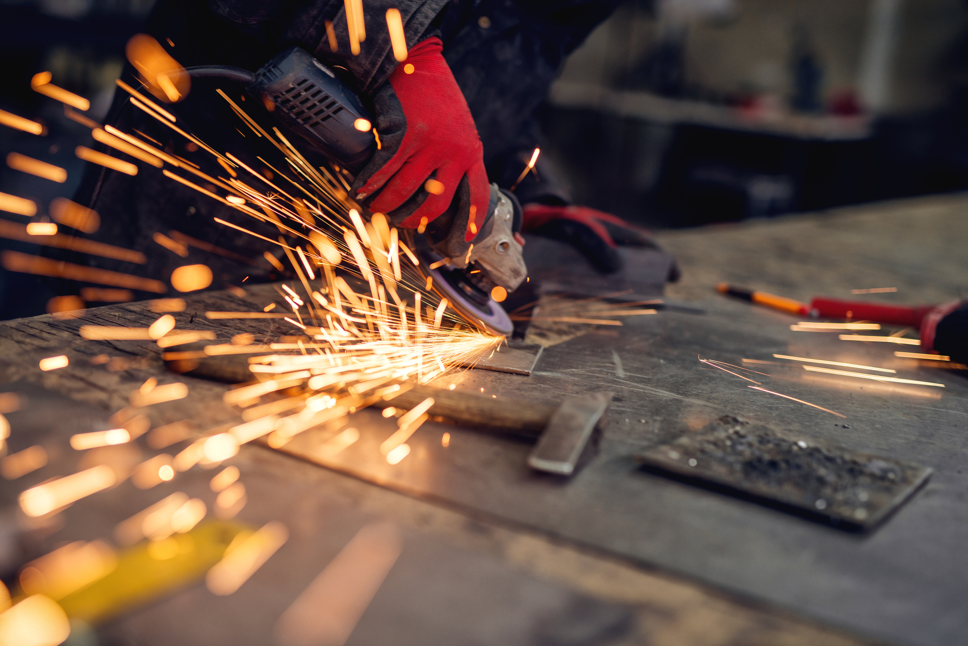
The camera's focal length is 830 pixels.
Physically, the grinder disc is about 12 centimetres in length.
In camera coordinates, the rusty metal plate near (790, 471) has a depth of 49 centimetres.
The true length of the angle grinder, not its pixel size, is 30 centimetres.
The camera sees the red work glove near (425, 145) at a depth of 61 centimetres.
